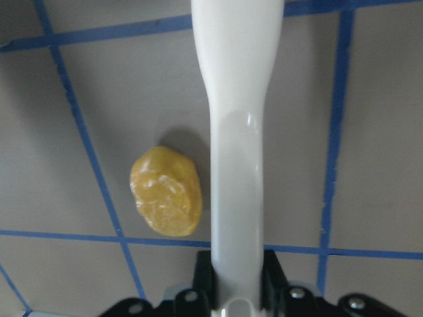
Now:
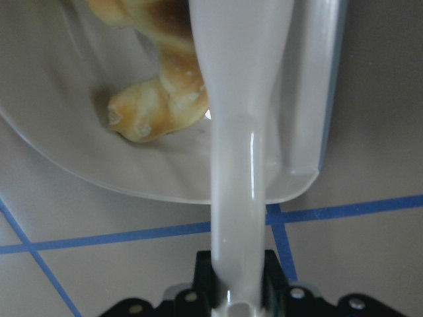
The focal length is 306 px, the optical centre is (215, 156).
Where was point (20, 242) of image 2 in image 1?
out of view
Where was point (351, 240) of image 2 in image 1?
[164, 257]
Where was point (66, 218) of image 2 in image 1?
[1, 217]
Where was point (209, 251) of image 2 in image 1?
on the gripper
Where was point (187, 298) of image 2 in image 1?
on the gripper
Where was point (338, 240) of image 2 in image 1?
[157, 256]
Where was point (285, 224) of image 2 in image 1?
[128, 243]
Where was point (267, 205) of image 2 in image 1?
[117, 231]
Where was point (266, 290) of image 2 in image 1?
on the gripper
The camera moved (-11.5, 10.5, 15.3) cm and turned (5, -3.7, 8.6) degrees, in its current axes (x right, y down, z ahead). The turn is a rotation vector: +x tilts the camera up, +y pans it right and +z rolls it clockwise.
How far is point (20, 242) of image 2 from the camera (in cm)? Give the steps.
In image 1: out of view, so can't triangulate
Estimated depth ≈ 29.4 cm
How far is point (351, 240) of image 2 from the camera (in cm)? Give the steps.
In image 1: (164, 257)
Lens distortion: small
Without the rotation = (164, 257) rotated by (-5, 3.7, -8.6) degrees = (201, 292)
Parallax in x = 201 - 351 = -150 px
Pixels from centre = 201 - 215 = -14 px
Depth = (focal length × move right - pixels from centre × move ahead) / parallax = (306 × (-11.5) - (-14) × 15.3) / (-150) = (-3519 - (-214.2)) / (-150) = -3304.8 / (-150) = 22.0 cm
